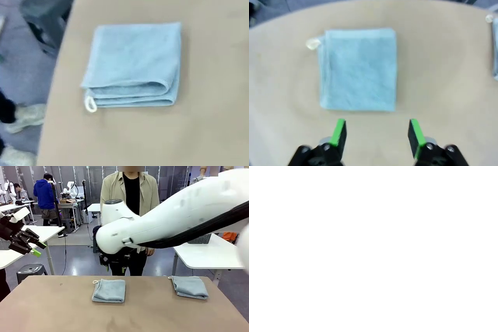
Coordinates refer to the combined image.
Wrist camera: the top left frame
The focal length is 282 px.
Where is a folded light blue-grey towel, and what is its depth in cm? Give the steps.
Position in the image: (134, 65)
Opposite edges: (87, 66), (180, 64)
Span in pixels = sqrt((180 - 87)^2 + (66 - 64)^2) = 93 px
Real span: about 18.0 cm
Depth = focal length * real span / span in pixels = 282 * 18.0 / 93 = 54.6 cm
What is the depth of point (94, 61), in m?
0.544
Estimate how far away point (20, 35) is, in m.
1.866
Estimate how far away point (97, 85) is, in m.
0.513
